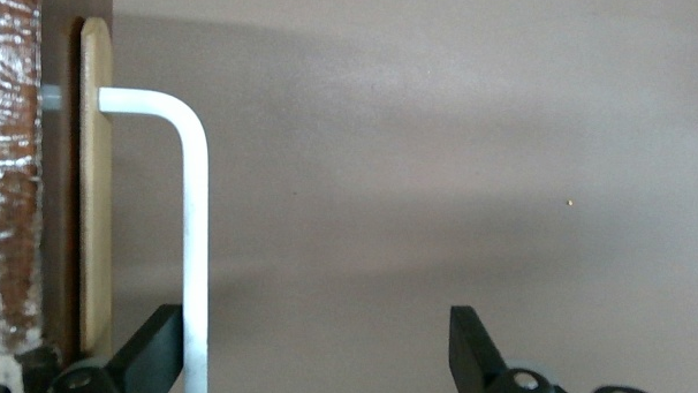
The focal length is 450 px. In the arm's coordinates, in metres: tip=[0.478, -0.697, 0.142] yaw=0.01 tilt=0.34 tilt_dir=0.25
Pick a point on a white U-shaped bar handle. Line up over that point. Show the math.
White U-shaped bar handle: pixel (114, 100)
Spot straight below the gripper: (262, 251)
Error right in the image ≈ -0.062 m
Error up in the image ≈ 0.081 m
Image right, in the arm's axes = (cos(yaw), sin(yaw)) = (cos(0.01), sin(0.01)) = (1.000, 0.010)
Image up, in the arm's axes = (-sin(yaw), cos(yaw)) = (-0.010, 1.000)
Move = error right × image right + error up × image up = -0.062 × (1.000, 0.010) + 0.081 × (-0.010, 1.000) = (-0.063, 0.080) m
New position = tip + move = (0.478, -0.697) + (-0.063, 0.080) = (0.415, -0.617) m
Length of the move = √((-0.063)² + 0.080²) = 0.102 m
Lined up already (within 0.02 m)? 0.102 ≥ 0.02, so no
